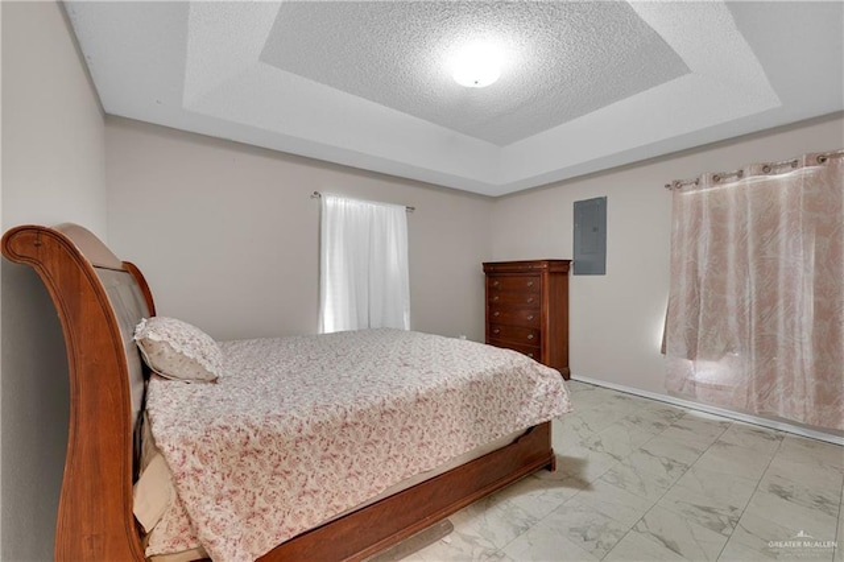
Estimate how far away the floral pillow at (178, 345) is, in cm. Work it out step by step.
Edge pixels: (134, 342), (222, 355)
Real size ≈ 38.3 cm
Size in the image = √((222 − 134)² + (355 − 342)²) = 89 px
Focal length ≈ 350 px
Depth = focal length × real size ÷ size in the image = 350 × 38.3 ÷ 89 = 150.6 cm
